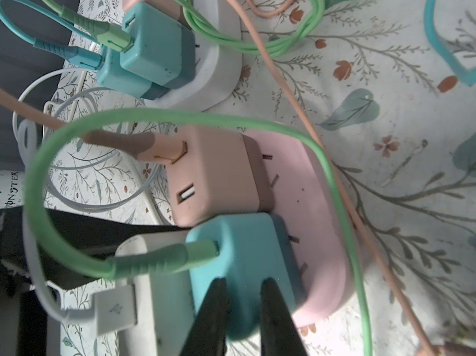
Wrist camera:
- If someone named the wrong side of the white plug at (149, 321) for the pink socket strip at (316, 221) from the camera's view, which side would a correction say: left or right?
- right
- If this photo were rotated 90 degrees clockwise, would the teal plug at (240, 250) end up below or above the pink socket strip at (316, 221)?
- above
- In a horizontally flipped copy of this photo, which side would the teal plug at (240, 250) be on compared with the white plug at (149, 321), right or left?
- left
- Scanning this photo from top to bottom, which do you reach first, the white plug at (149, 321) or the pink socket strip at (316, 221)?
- the pink socket strip
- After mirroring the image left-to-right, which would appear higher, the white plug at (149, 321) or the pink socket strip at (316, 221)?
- the pink socket strip
